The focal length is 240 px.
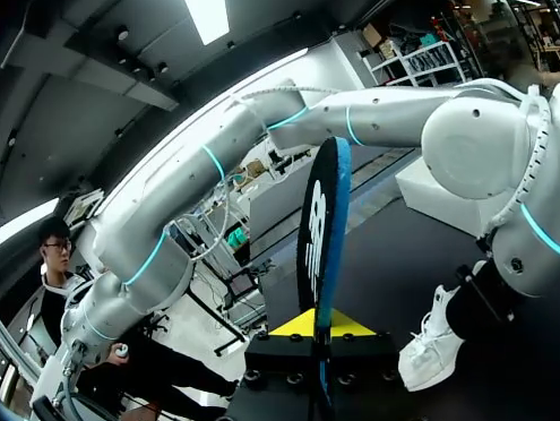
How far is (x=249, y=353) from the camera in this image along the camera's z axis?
2.87 inches

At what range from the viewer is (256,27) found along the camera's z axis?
355.3cm

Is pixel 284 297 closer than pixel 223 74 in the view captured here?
Yes

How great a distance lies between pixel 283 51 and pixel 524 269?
510.0 cm

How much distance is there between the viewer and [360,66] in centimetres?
413.4

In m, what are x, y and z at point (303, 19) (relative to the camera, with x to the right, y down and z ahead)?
(0.266, -4.022, 3.812)

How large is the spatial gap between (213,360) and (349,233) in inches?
79.07

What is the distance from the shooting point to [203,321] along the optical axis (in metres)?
2.772

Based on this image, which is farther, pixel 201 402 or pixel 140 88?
pixel 140 88

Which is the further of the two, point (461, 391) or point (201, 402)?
point (201, 402)

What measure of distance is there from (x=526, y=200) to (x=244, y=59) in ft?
16.448

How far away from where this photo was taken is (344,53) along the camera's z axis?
13.247 feet

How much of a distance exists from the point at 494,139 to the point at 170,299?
0.474 metres

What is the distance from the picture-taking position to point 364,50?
4018mm

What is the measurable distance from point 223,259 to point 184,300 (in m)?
2.315

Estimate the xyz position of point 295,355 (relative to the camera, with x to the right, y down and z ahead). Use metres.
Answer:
(0.004, 0.050, 0.071)

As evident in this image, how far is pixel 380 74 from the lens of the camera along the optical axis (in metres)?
4.113

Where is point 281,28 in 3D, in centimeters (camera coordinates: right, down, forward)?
(-17.7, -373.2, 386.4)

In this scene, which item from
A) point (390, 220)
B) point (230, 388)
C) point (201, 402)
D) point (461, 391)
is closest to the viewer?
point (461, 391)

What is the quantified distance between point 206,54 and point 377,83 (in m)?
3.495

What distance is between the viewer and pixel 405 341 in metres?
0.411

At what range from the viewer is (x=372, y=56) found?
399.8cm

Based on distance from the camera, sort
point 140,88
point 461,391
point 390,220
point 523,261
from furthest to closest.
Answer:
point 140,88
point 390,220
point 461,391
point 523,261
